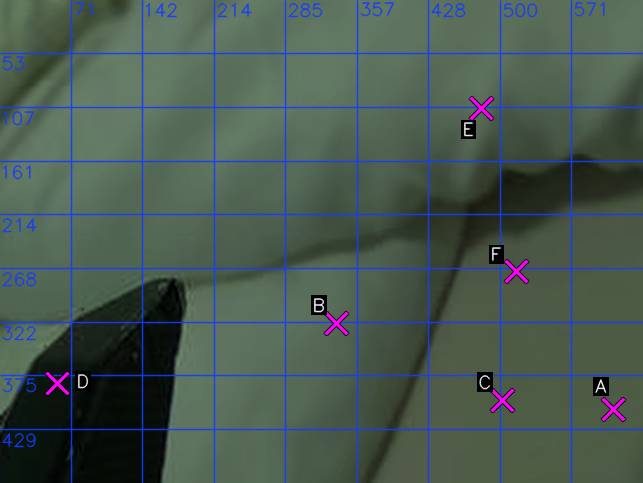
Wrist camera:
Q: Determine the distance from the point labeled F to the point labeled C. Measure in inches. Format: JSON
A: {"value_in": 1.7}
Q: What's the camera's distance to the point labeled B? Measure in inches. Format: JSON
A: {"value_in": 11.9}
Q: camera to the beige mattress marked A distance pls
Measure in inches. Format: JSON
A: {"value_in": 11.6}
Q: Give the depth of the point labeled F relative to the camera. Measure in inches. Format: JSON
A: {"value_in": 12.7}
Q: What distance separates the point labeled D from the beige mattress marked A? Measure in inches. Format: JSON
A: {"value_in": 9.4}
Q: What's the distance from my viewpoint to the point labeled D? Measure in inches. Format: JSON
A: {"value_in": 3.4}
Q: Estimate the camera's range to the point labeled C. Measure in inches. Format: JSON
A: {"value_in": 12.2}
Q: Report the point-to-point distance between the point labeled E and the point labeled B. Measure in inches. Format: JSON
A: {"value_in": 3.2}
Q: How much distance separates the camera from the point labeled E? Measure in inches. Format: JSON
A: {"value_in": 11.0}
